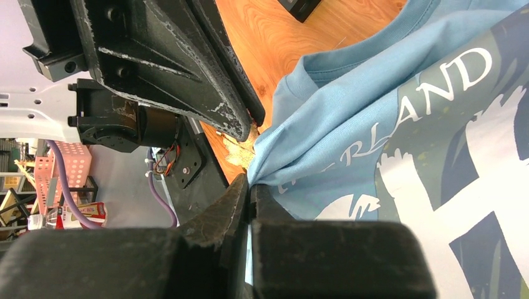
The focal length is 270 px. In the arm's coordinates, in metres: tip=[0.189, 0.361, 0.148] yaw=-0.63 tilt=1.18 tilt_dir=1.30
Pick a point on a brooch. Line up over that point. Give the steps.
Brooch: at (240, 149)
Spot straight below the gripper: (349, 185)
Offset right in the image: about -0.002 m
Offset up in the image: about 0.017 m
Image right, in the arm's axes = (cos(yaw), sin(yaw)) = (cos(-0.63), sin(-0.63)) = (0.808, -0.589)
Image up, in the arm's axes = (-sin(yaw), cos(yaw)) = (0.589, 0.808)
Move = offset right * image right + offset up * image up = -0.002 * (0.808, -0.589) + 0.017 * (0.589, 0.808) = (0.008, 0.015) m
New position = tip + move = (0.189, 0.361) + (0.008, 0.015) = (0.197, 0.376) m
Distance to move = sqrt(0.008^2 + 0.015^2) = 0.017 m
Lined up before moving (within 0.02 m)? 0.017 < 0.02, so yes
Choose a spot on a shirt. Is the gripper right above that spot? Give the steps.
Shirt: at (258, 168)
Spot straight below the gripper: (349, 185)
Offset right in the image: about 0.019 m (measured in the arm's xy plane; from this camera angle, the point appears left of the landing spot)
Offset up in the image: about 0.004 m
Image right, in the arm's axes = (cos(yaw), sin(yaw)) = (cos(-0.63), sin(-0.63)) = (0.808, -0.589)
Image up, in the arm's axes = (-sin(yaw), cos(yaw)) = (0.589, 0.808)
Move = offset right * image right + offset up * image up = 0.019 * (0.808, -0.589) + 0.004 * (0.589, 0.808) = (0.018, -0.008) m
New position = tip + move = (0.189, 0.361) + (0.018, -0.008) = (0.207, 0.353) m
Distance to move = sqrt(0.018^2 + (-0.008)^2) = 0.01970 m
Lined up (within 0.02 m)? 0.01970 < 0.02, so yes
